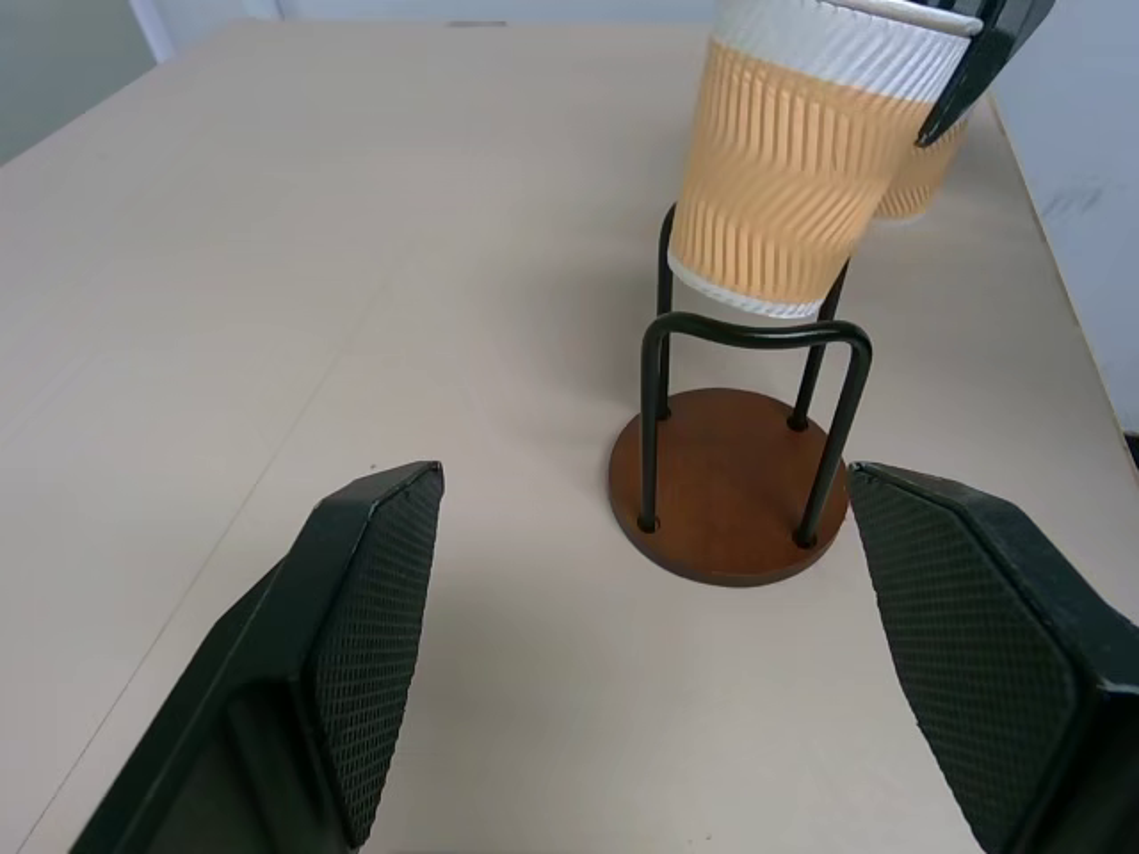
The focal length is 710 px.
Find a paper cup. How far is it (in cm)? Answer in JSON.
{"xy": [821, 93], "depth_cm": 18.9}
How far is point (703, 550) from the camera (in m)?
0.282
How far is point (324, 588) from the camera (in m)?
0.066
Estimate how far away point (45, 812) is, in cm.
24.8
